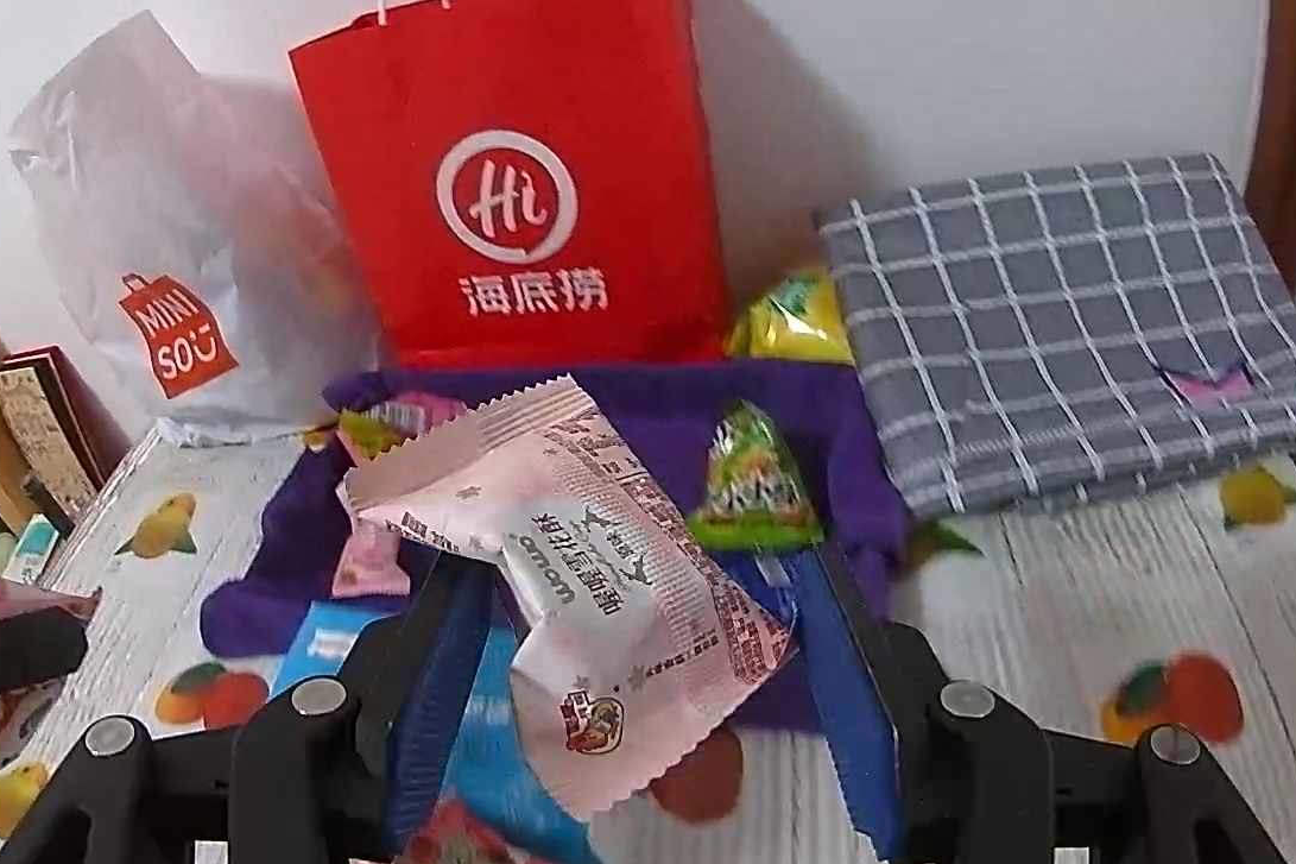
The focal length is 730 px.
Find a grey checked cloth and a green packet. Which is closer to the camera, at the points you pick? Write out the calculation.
Grey checked cloth: at (1054, 332), depth ~ 40.4 cm
Green packet: at (757, 504), depth ~ 36.1 cm
Compare the depths: 36.1 < 40.4
Answer: green packet
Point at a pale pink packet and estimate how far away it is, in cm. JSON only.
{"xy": [644, 643], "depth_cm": 9.6}
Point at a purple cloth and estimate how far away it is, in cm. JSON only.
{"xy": [664, 412], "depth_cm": 45.7}
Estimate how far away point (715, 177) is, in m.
0.503
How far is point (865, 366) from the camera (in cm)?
40.8
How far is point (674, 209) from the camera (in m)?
0.404
